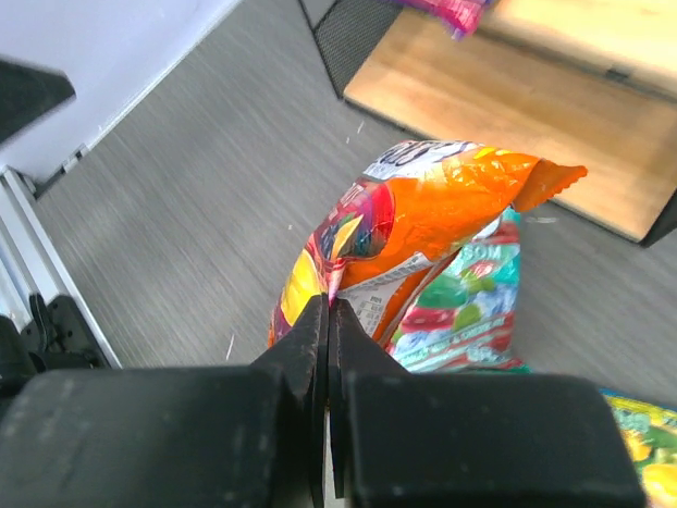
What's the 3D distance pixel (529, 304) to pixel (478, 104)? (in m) ~0.175 m
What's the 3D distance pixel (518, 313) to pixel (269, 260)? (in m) ~0.222 m
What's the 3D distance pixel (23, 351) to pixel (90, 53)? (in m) ~0.366 m
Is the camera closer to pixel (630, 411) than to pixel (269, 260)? yes
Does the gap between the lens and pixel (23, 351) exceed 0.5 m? no
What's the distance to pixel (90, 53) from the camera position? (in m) ~0.506 m
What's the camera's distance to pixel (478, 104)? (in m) ~0.369 m
